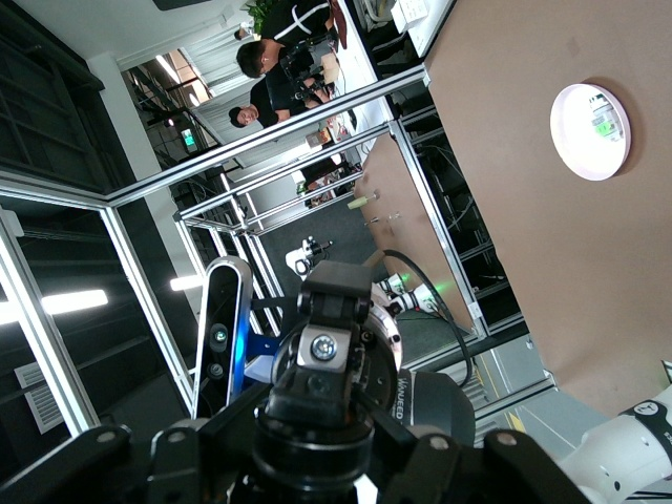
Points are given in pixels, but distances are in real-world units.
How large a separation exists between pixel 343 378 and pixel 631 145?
0.788 meters

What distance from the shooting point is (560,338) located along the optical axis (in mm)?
1232

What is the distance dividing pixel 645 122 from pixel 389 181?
194.7 cm

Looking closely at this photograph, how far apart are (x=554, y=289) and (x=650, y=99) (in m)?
0.631

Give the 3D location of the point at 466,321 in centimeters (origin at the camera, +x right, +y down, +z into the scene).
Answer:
(69.3, 36.9, 219.9)

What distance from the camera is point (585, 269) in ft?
3.152

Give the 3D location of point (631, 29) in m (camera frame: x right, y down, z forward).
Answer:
(0.438, -0.336, 0.604)

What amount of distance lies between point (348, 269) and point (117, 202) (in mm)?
1366

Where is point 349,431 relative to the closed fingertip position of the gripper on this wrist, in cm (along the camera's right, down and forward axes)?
(1.4, -1.1, -5.2)

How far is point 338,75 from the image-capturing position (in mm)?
2707

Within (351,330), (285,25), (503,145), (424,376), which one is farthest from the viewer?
(285,25)

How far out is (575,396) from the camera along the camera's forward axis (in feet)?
4.210

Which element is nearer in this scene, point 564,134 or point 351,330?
point 351,330

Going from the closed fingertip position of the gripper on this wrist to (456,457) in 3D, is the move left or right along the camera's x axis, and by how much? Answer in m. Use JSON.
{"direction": "right", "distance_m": 0.041}

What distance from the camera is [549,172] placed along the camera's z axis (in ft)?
3.095

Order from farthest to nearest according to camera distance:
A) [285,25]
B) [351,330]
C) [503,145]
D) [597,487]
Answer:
[285,25], [503,145], [597,487], [351,330]

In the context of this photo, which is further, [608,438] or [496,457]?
[608,438]

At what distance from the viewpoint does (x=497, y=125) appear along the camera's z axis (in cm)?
107.7

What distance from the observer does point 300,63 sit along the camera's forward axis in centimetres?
263.8

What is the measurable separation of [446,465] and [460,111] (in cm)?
129.2

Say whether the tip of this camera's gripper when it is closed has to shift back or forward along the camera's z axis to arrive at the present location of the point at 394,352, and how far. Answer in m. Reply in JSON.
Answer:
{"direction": "forward", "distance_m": 0.082}

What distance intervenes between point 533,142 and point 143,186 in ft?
3.776

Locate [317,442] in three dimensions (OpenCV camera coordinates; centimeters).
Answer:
(-0.5, 4.9, 10.4)

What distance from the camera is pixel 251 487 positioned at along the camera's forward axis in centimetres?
10.6

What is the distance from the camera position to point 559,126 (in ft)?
2.596

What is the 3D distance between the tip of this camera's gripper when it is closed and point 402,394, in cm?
12.1
